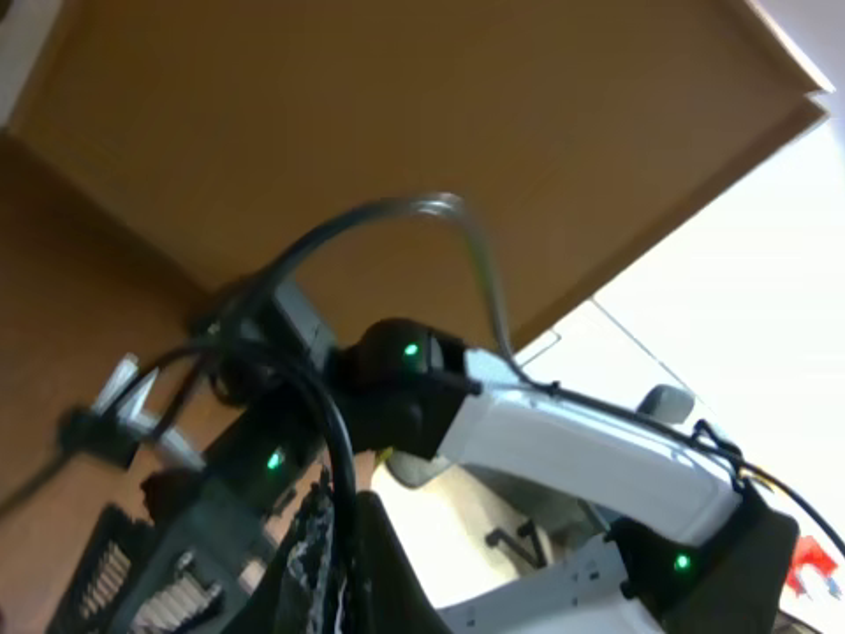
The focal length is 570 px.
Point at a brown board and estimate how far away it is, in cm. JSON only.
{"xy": [236, 115], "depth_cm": 82.9}
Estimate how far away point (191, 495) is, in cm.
27.6
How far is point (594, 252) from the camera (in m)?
0.829
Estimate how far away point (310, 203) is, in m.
0.869
